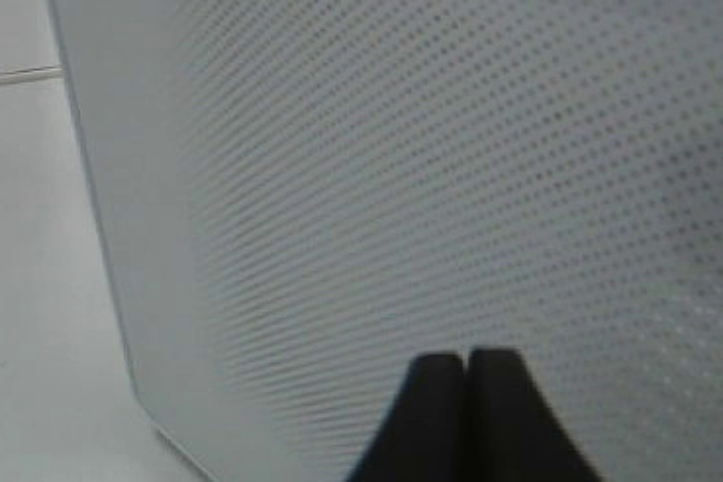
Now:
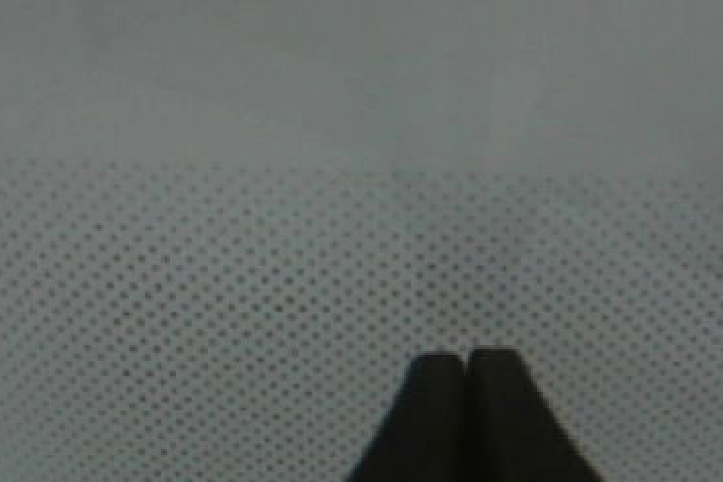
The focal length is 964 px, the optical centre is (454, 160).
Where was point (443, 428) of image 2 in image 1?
on the gripper
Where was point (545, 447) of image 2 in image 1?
on the gripper
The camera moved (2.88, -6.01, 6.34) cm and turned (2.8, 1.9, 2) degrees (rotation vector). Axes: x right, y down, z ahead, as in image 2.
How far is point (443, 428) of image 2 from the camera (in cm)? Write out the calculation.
Match in image 1: it moves with the camera, so can't triangulate
Depth by eye ≈ 9.7 cm
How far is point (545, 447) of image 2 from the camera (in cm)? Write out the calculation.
Match in image 1: it moves with the camera, so can't triangulate
Depth by eye ≈ 9.2 cm
